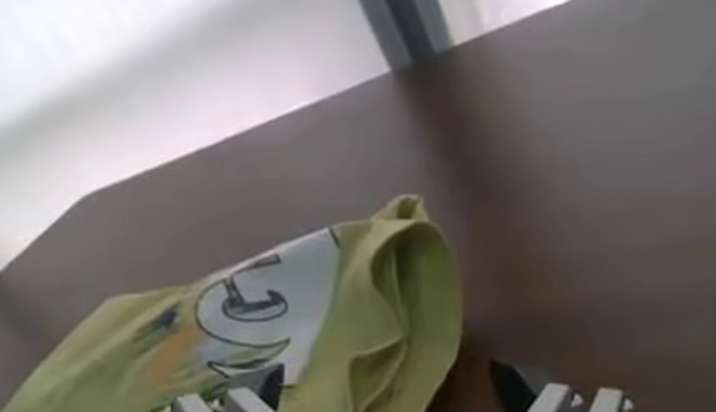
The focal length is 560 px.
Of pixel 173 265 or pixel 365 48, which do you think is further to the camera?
pixel 365 48

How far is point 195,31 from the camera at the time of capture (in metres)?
0.88

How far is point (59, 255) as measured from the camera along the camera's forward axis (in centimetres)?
65.2

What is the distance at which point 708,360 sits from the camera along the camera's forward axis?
0.585 ft

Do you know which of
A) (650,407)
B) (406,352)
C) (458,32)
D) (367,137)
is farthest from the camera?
(458,32)

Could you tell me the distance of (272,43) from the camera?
2.854 feet

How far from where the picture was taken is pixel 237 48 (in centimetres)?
88.4

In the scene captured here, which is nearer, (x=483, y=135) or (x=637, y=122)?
(x=637, y=122)

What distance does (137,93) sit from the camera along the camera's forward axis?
96.2 centimetres

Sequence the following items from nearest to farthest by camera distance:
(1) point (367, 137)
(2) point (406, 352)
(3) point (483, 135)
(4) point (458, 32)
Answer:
1. (2) point (406, 352)
2. (3) point (483, 135)
3. (1) point (367, 137)
4. (4) point (458, 32)

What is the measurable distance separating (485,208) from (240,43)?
0.67 m

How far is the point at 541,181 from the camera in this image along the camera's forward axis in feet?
1.01

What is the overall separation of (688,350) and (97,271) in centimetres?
51.3

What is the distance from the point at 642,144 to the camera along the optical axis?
29.3cm

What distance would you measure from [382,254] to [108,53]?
2.723 ft

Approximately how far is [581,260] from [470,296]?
2.10 inches

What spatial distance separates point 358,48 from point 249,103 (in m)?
0.21

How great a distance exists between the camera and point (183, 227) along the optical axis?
1.733 ft

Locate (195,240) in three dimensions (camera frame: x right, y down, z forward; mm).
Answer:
(-142, 31, 485)

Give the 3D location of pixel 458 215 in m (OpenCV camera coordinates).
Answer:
(0.058, 0.006, 0.321)

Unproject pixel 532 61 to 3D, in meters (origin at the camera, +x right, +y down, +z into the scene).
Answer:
(0.142, -0.116, 0.459)

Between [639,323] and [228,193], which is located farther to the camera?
[228,193]

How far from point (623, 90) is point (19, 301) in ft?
1.96
